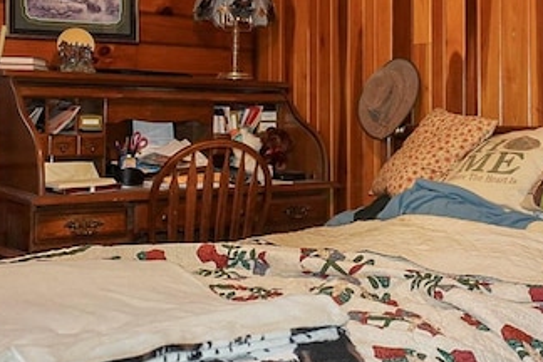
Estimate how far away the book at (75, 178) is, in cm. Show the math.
Edges: (44, 185), (117, 182)
True size ~ 26.7 cm
Size in the image = sqrt((117 - 44)**2 + (185 - 182)**2) = 73 px
Focal length ~ 770 px
Distance = focal length * true size / size in the image = 770 * 26.7 / 73 = 281.6 cm
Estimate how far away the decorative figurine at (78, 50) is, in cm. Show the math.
Edges: (76, 27), (76, 72)
True size ~ 18.9 cm
Size in the image = 72 - 27 = 45 px
Distance = focal length * true size / size in the image = 770 * 18.9 / 45 = 323.4 cm
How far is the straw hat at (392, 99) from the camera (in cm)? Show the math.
Edges: (407, 59), (368, 136)
True size ~ 34.6 cm
Size in the image = sqrt((407 - 368)**2 + (136 - 59)**2) = 86 px
Distance = focal length * true size / size in the image = 770 * 34.6 / 86 = 309.8 cm
